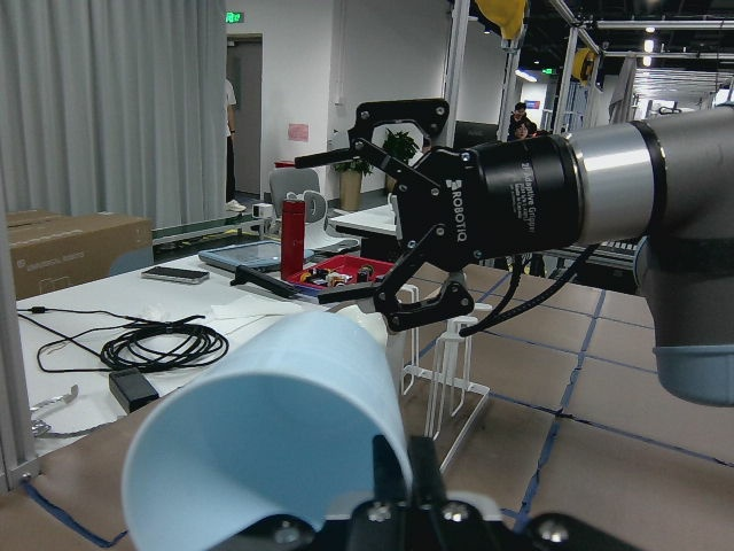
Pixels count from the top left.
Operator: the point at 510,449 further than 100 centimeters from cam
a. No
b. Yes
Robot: a.
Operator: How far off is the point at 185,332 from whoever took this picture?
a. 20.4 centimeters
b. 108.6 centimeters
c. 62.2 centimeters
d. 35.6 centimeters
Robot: b.
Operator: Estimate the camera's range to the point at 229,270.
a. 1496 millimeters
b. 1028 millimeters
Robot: a.
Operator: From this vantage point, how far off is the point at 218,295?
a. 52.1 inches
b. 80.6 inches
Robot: a.
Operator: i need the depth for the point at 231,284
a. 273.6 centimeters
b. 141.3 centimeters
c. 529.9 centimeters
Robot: b.
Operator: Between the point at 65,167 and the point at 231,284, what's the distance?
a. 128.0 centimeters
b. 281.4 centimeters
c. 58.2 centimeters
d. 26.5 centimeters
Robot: b.
